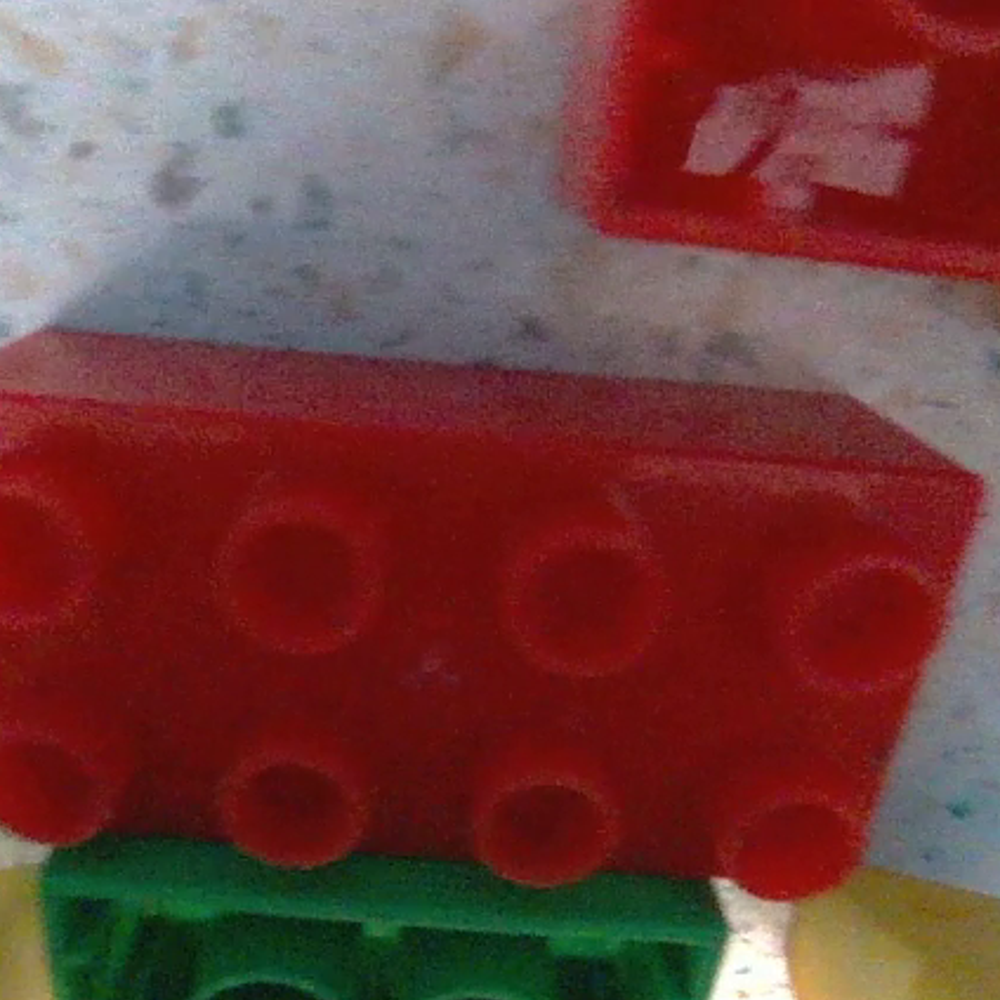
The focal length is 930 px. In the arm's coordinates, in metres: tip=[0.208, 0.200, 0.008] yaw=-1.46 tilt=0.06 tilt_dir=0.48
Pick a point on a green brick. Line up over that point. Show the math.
Green brick: at (237, 989)
Going straight down, the gripper lands at: (434, 911)
Error right in the image ≈ -0.016 m
Error up in the image ≈ 0.009 m, ignoring height (the point only appears below the landing spot because of the viewpoint)
Image right, in the arm's axes = (cos(yaw), sin(yaw)) = (cos(-1.46), sin(-1.46)) = (0.111, -0.994)
Image up, in the arm's axes = (-sin(yaw), cos(yaw)) = (0.994, 0.111)
Move = error right × image right + error up × image up = -0.016 × (0.111, -0.994) + 0.009 × (0.994, 0.111) = (0.007, 0.017) m
Goal = tip + move = (0.208, 0.200) + (0.007, 0.017) = (0.215, 0.217) m
Distance to move = √(0.007² + 0.017²) = 0.018 m
Lined up before moving (within 0.02 m)? 0.018 < 0.02, so yes
